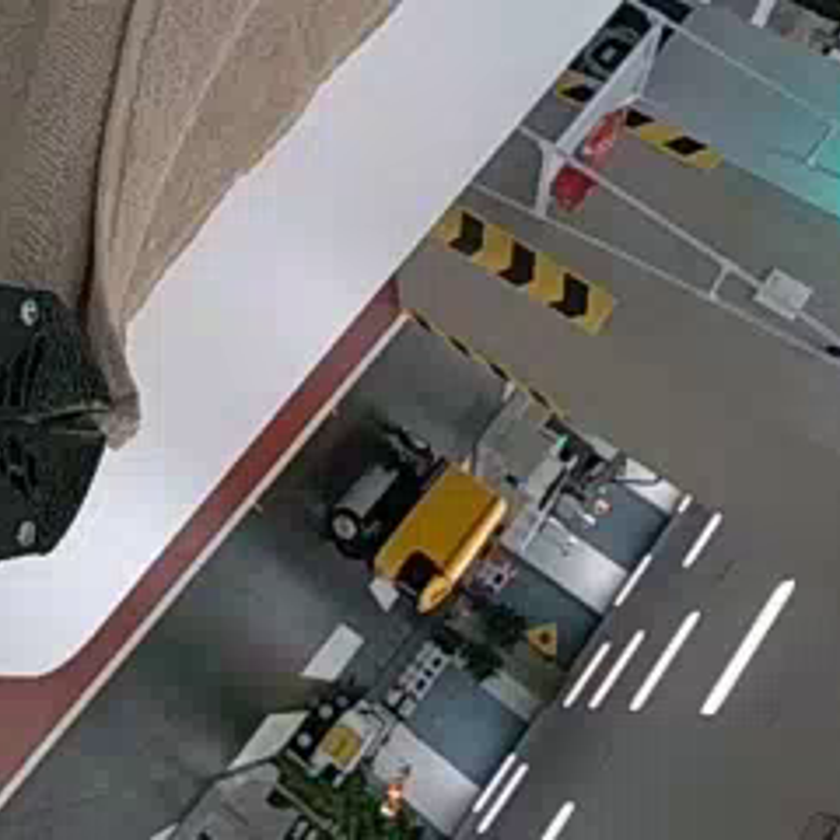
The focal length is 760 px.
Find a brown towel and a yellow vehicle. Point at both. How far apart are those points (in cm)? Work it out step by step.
Brown towel: pixel (64, 141), depth ≈ 27.2 cm
Yellow vehicle: pixel (414, 516), depth ≈ 410.7 cm
Gap across the image ≈ 75.7 cm
Depth gap = 410.7 - 27.2 = 383.5 cm
Total distance = √(gap across the image² + depth gap²) = √(75.7² + 383.5²) = 390.9 cm
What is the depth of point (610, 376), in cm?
241.9
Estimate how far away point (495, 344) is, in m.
2.809
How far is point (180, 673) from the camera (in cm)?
375.3
